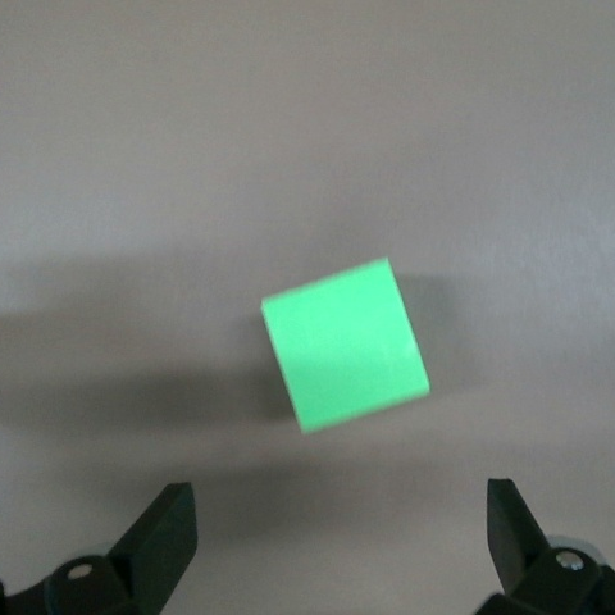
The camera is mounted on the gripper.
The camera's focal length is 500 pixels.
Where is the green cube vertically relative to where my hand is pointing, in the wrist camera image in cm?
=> up 4.3 cm
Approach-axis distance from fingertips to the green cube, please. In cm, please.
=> ~5.6 cm
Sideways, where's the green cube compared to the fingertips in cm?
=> left 0.3 cm
